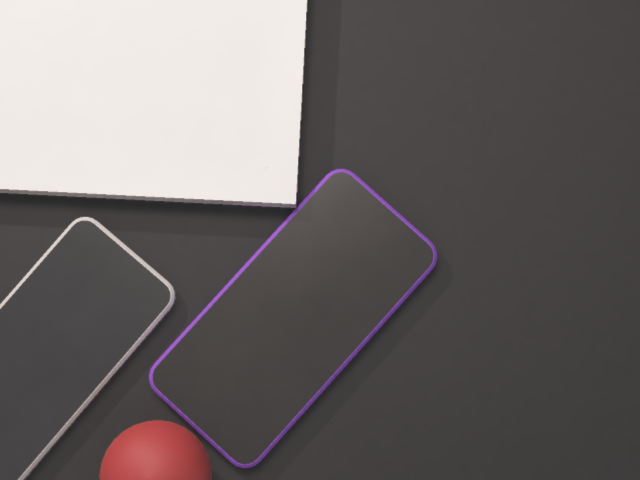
Measure the straight-line distance from the phone at pixel (292, 318) to point (341, 197). Reply in plain English. Just about 71 millimetres.
Depth reading at point (317, 269)? Reply in plain English. About 639 millimetres from the camera.
What's the range from the camera to point (184, 102)? Reply in plain English. Roughly 655 millimetres.
Range to the phone at pixel (292, 318)? Reply in plain English. Maybe 636 millimetres.
Point (606, 391) and point (184, 102): distance? Reply in plain English. ~278 millimetres
Estimate the true distance between point (21, 329) and point (317, 269). Reply in plain English. 162 millimetres or so.
